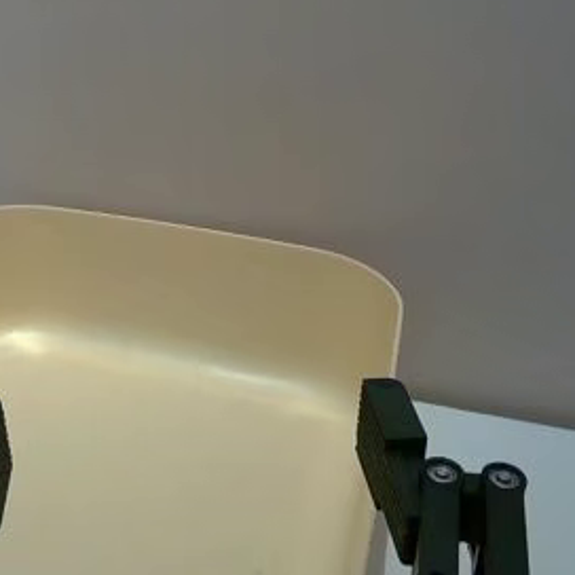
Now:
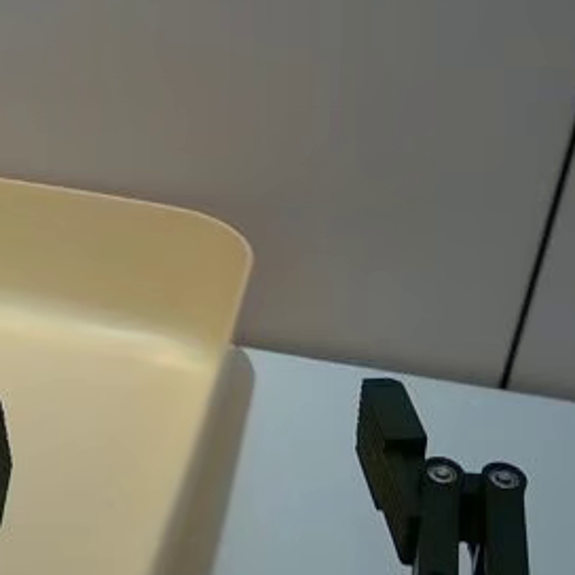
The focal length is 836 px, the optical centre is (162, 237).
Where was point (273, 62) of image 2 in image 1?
[425, 97]
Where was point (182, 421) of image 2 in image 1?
[326, 478]
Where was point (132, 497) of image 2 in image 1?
[278, 562]
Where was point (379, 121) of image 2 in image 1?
[541, 159]
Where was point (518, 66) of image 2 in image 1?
out of view
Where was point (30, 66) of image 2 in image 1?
[164, 104]
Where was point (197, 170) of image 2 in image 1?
[338, 210]
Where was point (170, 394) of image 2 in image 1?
[310, 447]
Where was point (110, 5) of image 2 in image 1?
[250, 40]
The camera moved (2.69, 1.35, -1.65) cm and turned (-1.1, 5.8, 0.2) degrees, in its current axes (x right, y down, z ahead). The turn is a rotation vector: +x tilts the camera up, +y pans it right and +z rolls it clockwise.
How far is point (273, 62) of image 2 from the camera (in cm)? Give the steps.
Match in image 1: (425, 97)
Lens distortion: small
Corrected for the turn = (425, 97) rotated by (1.1, -5.8, -0.2) degrees = (335, 84)
Shift in x = 335 - 273 = 62 px
Pixels from centre = 335 - 162 = 173 px
Depth = (focal length * move right - pixels from centre * move ahead) / shift = (836 * 2.69 - 173 * (-1.65)) / 62 = (2248.84 - (-285.45)) / 62 = 2534.29 / 62 = 40.9 cm
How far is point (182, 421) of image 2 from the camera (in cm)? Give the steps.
Match in image 1: (326, 478)
Lens distortion: small
Corrected for the turn = (326, 478) rotated by (1.1, -5.8, -0.2) degrees = (240, 457)
Shift in x = 240 - 182 = 58 px
Pixels from centre = 240 - 162 = 78 px
Depth = (focal length * move right - pixels from centre * move ahead) / shift = (836 * 2.69 - 78 * (-1.65)) / 58 = (2248.84 - (-128.7)) / 58 = 2377.54 / 58 = 41.0 cm
